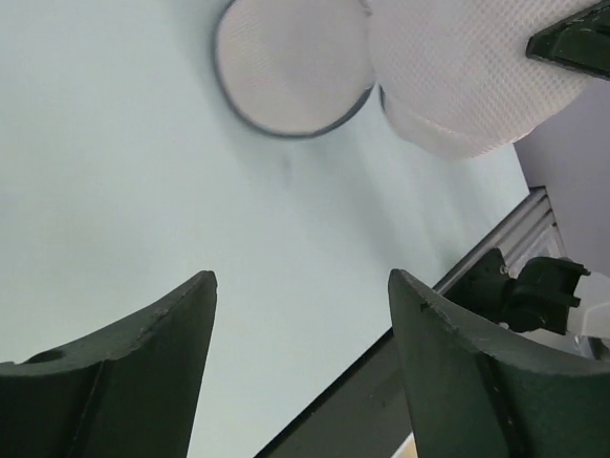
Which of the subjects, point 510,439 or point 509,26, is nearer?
point 510,439

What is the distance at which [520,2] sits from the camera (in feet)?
0.80

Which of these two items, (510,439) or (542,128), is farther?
(542,128)

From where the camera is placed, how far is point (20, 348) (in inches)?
11.62

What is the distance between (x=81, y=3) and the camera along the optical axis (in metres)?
0.34

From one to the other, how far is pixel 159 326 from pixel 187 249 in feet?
0.95

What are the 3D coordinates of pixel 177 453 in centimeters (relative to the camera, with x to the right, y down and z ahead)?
(-3.3, 5.8, 10.5)

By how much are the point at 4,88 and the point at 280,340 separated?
318 mm

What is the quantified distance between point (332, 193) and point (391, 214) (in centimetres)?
9.8

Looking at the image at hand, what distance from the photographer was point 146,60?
364 mm

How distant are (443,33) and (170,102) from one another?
23.9cm

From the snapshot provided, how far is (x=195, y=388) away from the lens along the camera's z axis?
12.2 cm

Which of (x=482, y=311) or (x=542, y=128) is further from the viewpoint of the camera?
(x=542, y=128)

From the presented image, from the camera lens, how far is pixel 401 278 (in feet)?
0.44

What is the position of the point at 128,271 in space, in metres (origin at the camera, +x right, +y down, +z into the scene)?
(-0.149, 0.036, 0.341)

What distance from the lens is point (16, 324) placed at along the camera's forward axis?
0.29 meters

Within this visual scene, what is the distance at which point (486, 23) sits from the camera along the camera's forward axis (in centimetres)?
25.8
